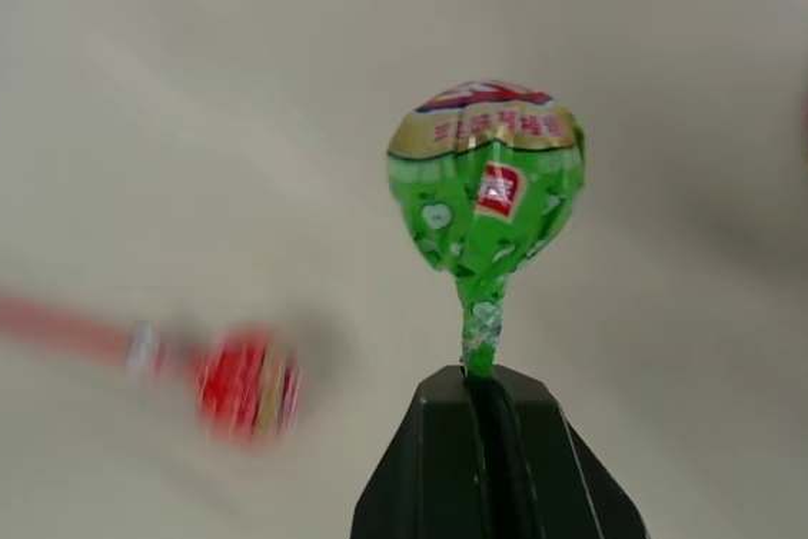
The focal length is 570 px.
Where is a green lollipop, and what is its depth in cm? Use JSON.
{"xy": [486, 165], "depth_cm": 8.6}
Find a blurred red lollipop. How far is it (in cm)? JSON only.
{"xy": [246, 385], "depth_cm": 17.6}
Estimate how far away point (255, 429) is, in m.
0.179
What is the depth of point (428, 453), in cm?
6.7
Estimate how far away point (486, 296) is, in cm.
9.0
